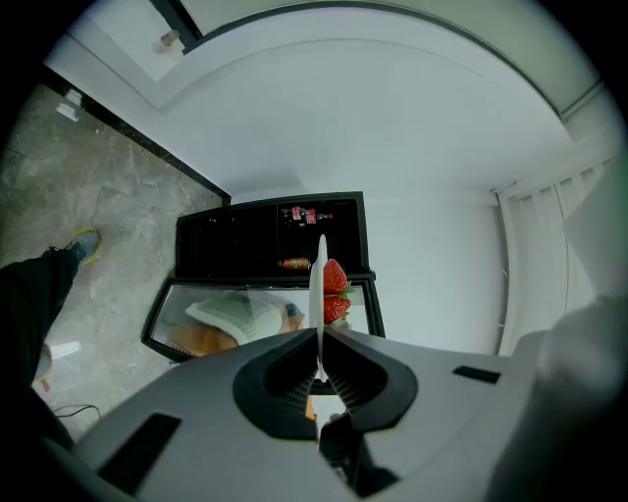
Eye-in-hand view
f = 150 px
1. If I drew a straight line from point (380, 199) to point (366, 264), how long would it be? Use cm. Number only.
65.9
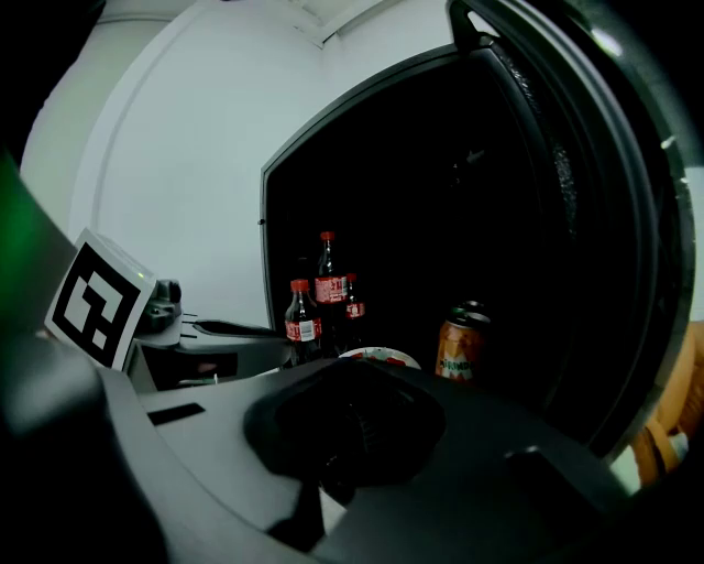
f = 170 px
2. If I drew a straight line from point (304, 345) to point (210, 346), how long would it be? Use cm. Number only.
15.9
